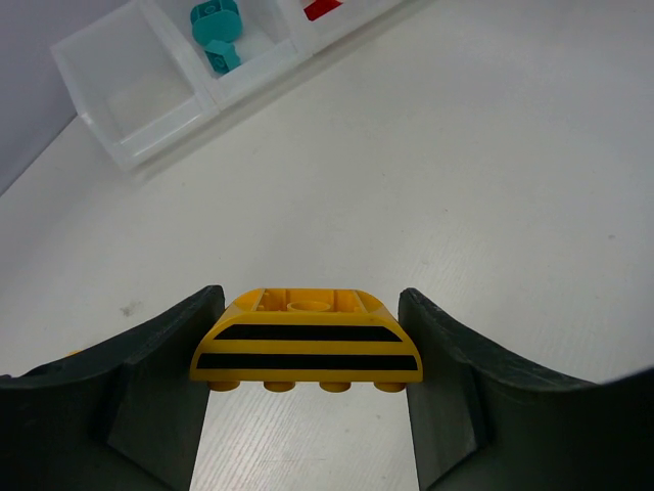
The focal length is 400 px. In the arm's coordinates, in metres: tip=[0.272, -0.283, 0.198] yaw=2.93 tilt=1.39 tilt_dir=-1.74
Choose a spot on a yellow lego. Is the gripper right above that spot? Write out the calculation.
Yellow lego: pixel (278, 337)
Where the gripper would land: (308, 297)
Offset right in the image ≈ 0.001 m
Offset up in the image ≈ -0.026 m
Image right, in the arm's axes = (cos(yaw), sin(yaw)) = (cos(2.93), sin(2.93)) = (-0.978, 0.210)
Image up, in the arm's axes = (-sin(yaw), cos(yaw)) = (-0.210, -0.978)
Move = offset right * image right + offset up * image up = 0.001 * (-0.978, 0.210) + (-0.026) * (-0.210, -0.978) = (0.004, 0.026) m
New position = tip + move = (0.272, -0.283) + (0.004, 0.026) = (0.276, -0.257) m
Distance to move = sqrt(0.004^2 + 0.026^2) = 0.026 m
Lined up (within 0.02 m)? 0.026 >= 0.02, so no
